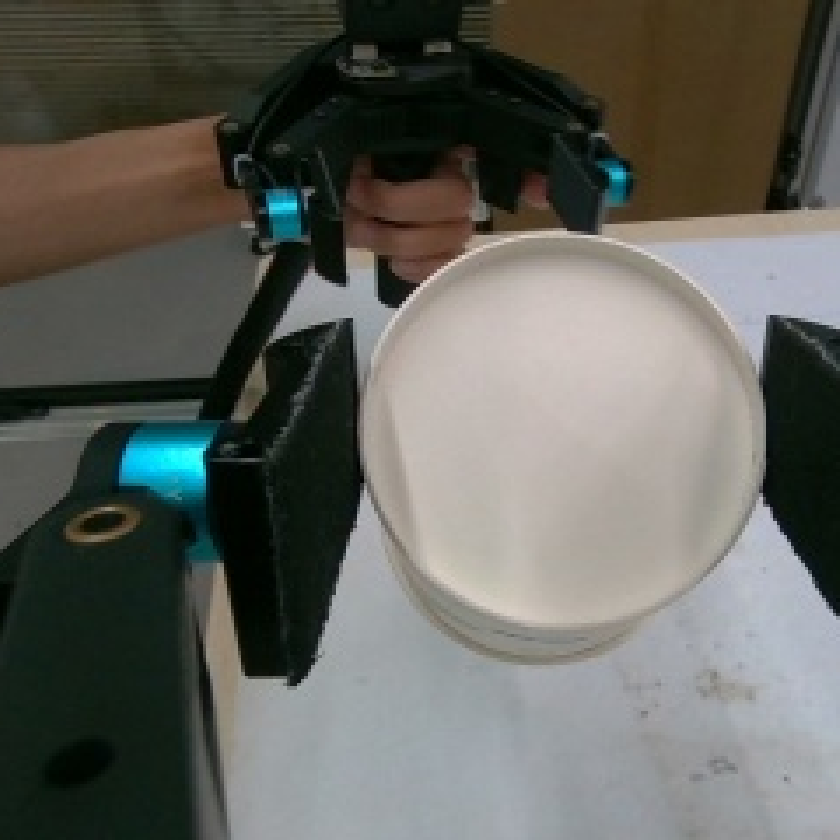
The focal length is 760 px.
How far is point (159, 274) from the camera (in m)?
2.12
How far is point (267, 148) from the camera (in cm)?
23.6
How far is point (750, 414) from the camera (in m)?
0.10
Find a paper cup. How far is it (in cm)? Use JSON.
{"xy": [565, 400], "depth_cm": 10.5}
